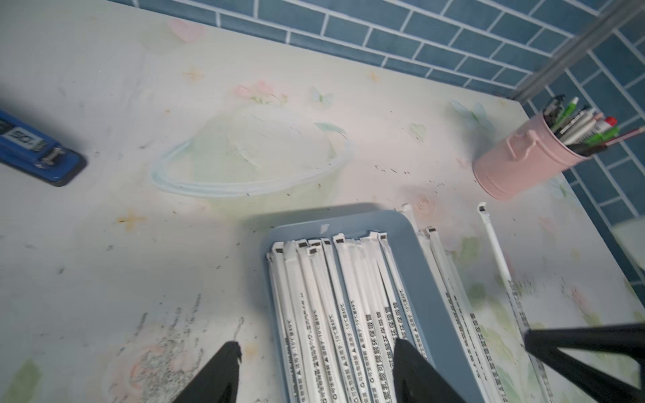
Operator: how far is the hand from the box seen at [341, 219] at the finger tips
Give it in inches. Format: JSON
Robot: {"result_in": 6.7}
